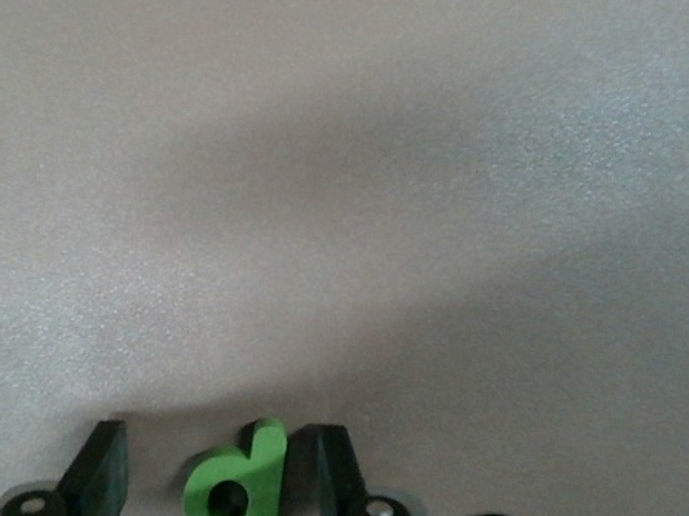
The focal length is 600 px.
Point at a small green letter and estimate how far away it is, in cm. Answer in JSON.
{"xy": [233, 489], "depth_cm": 15.6}
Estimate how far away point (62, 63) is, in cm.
15.8
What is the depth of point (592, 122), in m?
0.15
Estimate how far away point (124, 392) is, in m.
0.16
